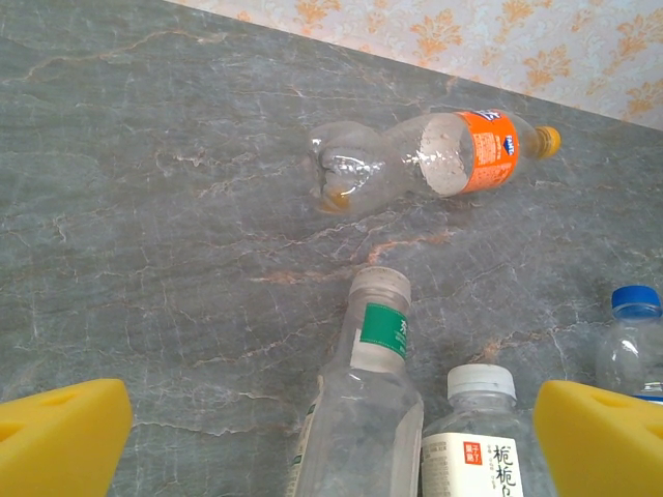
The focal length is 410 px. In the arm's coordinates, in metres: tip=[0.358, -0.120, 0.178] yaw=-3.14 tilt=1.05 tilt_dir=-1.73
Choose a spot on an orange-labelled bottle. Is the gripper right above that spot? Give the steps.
Orange-labelled bottle: pixel (436, 156)
Going straight down, the gripper lands at: (254, 466)
Gap right in the picture ≈ 0.111 m
Gap up in the picture ≈ 0.209 m
Picture right, in the arm's axes = (cos(yaw), sin(yaw)) = (cos(-3.14), sin(-3.14)) = (-1.000, -0.002)
Picture up, in the arm's axes = (-sin(yaw), cos(yaw)) = (0.002, -1.000)
Move = gap right * picture right + gap up * picture up = 0.111 * (-1.000, -0.002) + 0.209 * (0.002, -1.000) = (-0.111, -0.209) m
Goal = tip + move = (0.358, -0.120) + (-0.111, -0.209) = (0.247, -0.329) m
Length of the move = sqrt((-0.111)^2 + (-0.209)^2) = 0.237 m
Lined up (within 0.02 m)? 0.237 >= 0.02, so no
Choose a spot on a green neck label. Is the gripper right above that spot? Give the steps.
Green neck label: pixel (384, 329)
Going straight down, the gripper lands at: (254, 466)
Gap right in the picture ≈ 0.063 m
Gap up in the picture ≈ 0.069 m
Picture right, in the arm's axes = (cos(yaw), sin(yaw)) = (cos(-3.14), sin(-3.14)) = (-1.000, -0.002)
Picture up, in the arm's axes = (-sin(yaw), cos(yaw)) = (0.002, -1.000)
Move = gap right * picture right + gap up * picture up = 0.063 * (-1.000, -0.002) + 0.069 * (0.002, -1.000) = (-0.063, -0.069) m
Goal = tip + move = (0.358, -0.120) + (-0.063, -0.069) = (0.295, -0.189) m
Length of the move = sqrt((-0.063)^2 + (-0.069)^2) = 0.093 m
Lined up (within 0.02 m)? 0.093 >= 0.02, so no
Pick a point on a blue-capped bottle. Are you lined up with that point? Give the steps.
Blue-capped bottle: pixel (632, 335)
Going straight down, the gripper lands at: (254, 466)
Gap right in the picture ≈ 0.266 m
Gap up in the picture ≈ 0.089 m
Picture right, in the arm's axes = (cos(yaw), sin(yaw)) = (cos(-3.14), sin(-3.14)) = (-1.000, -0.002)
Picture up, in the arm's axes = (-sin(yaw), cos(yaw)) = (0.002, -1.000)
Move = gap right * picture right + gap up * picture up = 0.266 * (-1.000, -0.002) + 0.089 * (0.002, -1.000) = (-0.266, -0.090) m
Goal = tip + move = (0.358, -0.120) + (-0.266, -0.090) = (0.092, -0.210) m
Length of the move = sqrt((-0.266)^2 + (-0.090)^2) = 0.281 m
Lined up (within 0.02 m)? 0.281 >= 0.02, so no
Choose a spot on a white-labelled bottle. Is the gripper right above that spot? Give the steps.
White-labelled bottle: pixel (477, 446)
Going straight down, the gripper lands at: (254, 466)
Gap right in the picture ≈ 0.112 m
Gap up in the picture ≈ 0.008 m
Picture right, in the arm's axes = (cos(yaw), sin(yaw)) = (cos(-3.14), sin(-3.14)) = (-1.000, -0.002)
Picture up, in the arm's axes = (-sin(yaw), cos(yaw)) = (0.002, -1.000)
Move = gap right * picture right + gap up * picture up = 0.112 * (-1.000, -0.002) + 0.008 * (0.002, -1.000) = (-0.112, -0.008) m
Goal = tip + move = (0.358, -0.120) + (-0.112, -0.008) = (0.246, -0.128) m
Length of the move = sqrt((-0.112)^2 + (-0.008)^2) = 0.112 m
Lined up (within 0.02 m)? 0.112 >= 0.02, so no
